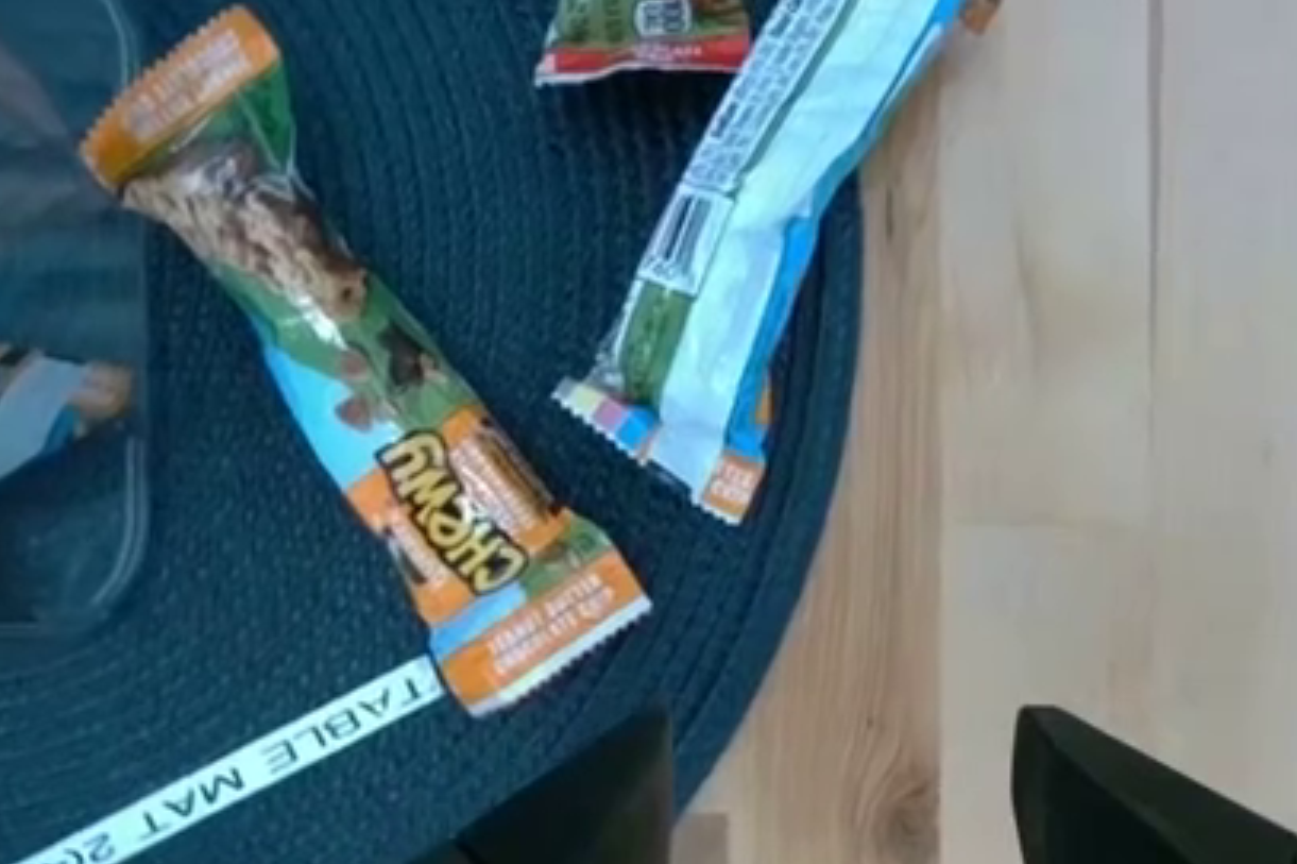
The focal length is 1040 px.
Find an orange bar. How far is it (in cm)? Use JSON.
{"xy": [352, 412], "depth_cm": 18.8}
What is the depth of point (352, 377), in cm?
18.7
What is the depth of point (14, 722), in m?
0.210
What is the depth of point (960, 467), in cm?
21.3
